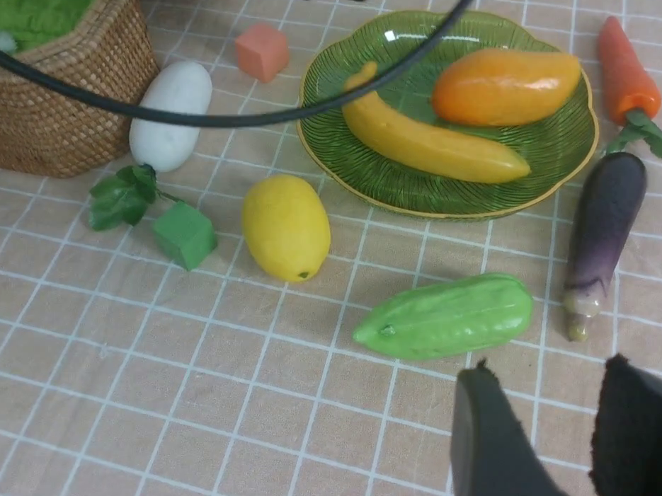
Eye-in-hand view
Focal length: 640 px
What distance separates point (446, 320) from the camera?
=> I'd estimate 43.6 cm.
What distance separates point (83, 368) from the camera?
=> I'd estimate 46.7 cm.
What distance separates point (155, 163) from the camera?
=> I'd estimate 54.9 cm.
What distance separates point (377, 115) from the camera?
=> I'd estimate 54.0 cm.
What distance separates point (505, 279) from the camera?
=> I'd estimate 45.3 cm.
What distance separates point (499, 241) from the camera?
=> I'd estimate 52.4 cm.
